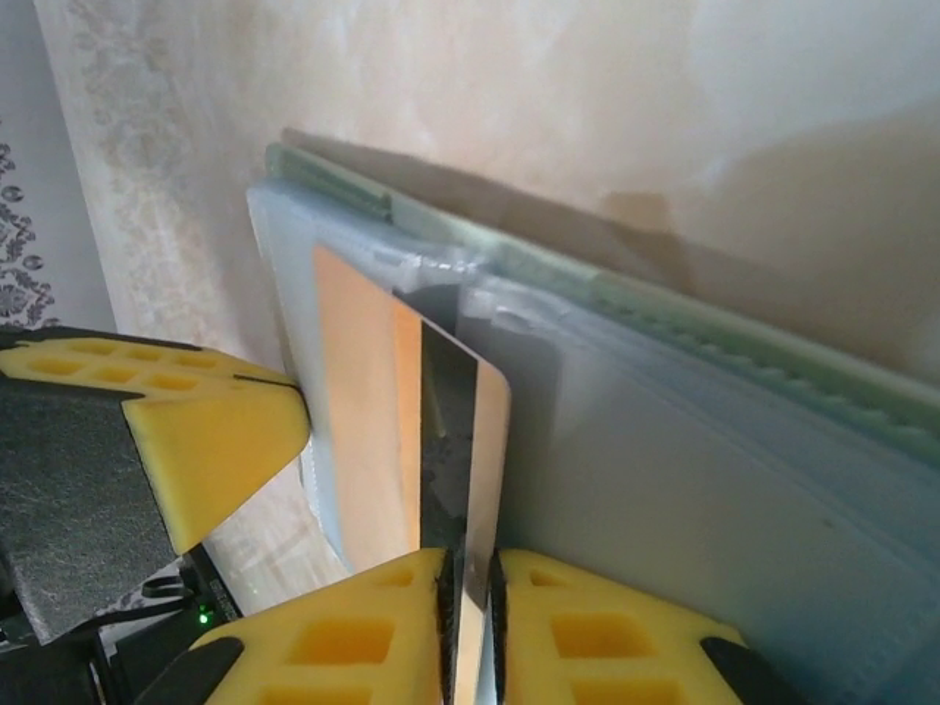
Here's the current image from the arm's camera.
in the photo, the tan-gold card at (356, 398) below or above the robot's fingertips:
above
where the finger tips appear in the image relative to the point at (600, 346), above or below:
below
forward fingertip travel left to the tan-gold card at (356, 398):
0.03m
